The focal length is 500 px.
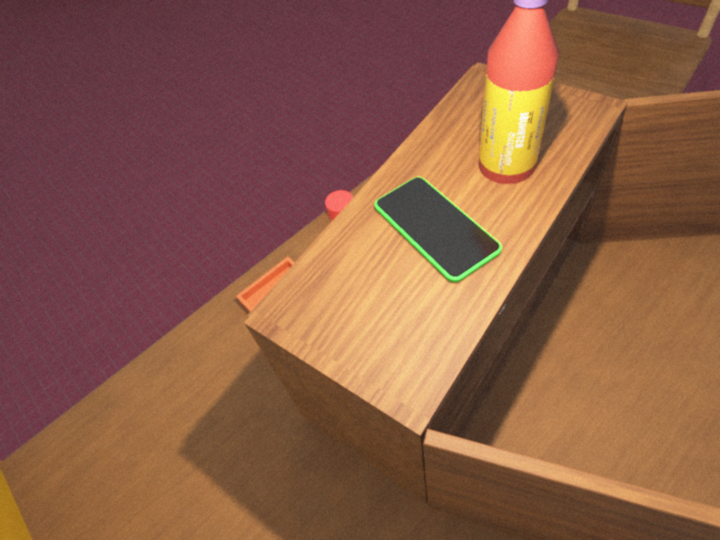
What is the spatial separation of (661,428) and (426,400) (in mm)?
431

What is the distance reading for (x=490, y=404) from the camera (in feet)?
2.393

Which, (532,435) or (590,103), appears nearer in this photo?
(590,103)

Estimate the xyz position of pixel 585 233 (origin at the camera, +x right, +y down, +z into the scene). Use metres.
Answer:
(0.381, -0.062, 0.848)

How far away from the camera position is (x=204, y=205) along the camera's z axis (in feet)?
6.371

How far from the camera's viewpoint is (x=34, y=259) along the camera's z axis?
1888 millimetres

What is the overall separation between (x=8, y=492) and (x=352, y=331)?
0.619 m

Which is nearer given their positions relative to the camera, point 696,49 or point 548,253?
point 548,253

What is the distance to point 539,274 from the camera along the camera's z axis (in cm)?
67.0

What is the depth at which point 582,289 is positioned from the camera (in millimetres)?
820

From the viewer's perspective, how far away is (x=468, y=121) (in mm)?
662

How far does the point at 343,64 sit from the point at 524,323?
76.93 inches

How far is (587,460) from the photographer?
66.9cm

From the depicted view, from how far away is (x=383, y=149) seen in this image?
1.999m

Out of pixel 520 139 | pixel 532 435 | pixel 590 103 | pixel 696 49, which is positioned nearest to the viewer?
pixel 520 139

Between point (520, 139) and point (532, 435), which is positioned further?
point (532, 435)

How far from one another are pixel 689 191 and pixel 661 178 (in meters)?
0.062

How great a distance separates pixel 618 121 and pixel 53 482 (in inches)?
37.14

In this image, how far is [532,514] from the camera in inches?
19.95

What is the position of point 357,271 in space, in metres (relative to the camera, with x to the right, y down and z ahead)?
(-0.002, 0.001, 0.543)

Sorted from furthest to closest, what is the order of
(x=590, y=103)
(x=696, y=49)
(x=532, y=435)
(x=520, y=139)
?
(x=696, y=49) → (x=532, y=435) → (x=590, y=103) → (x=520, y=139)

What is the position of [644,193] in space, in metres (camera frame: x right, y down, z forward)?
(0.437, -0.117, 0.770)

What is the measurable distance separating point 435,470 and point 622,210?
1.804 ft
